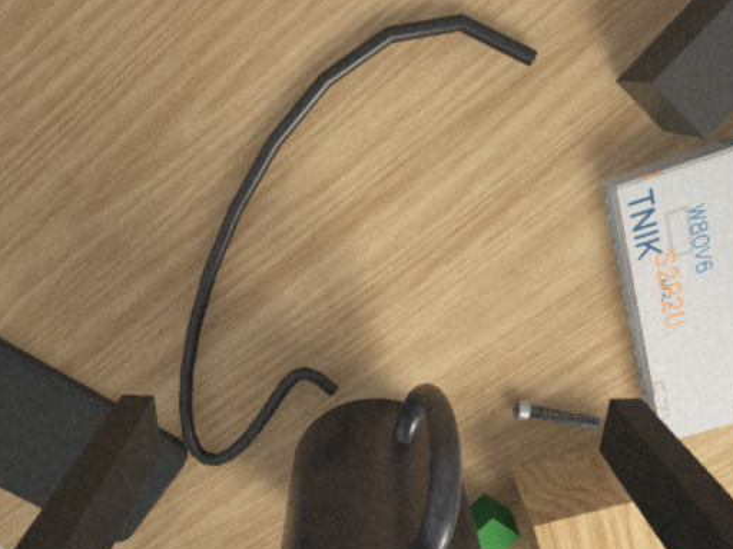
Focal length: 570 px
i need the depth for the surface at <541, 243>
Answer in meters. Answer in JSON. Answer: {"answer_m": 0.24}
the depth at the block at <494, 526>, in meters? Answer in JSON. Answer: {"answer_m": 0.27}
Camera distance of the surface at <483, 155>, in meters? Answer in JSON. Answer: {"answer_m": 0.23}
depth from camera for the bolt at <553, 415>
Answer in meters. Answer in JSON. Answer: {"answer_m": 0.26}
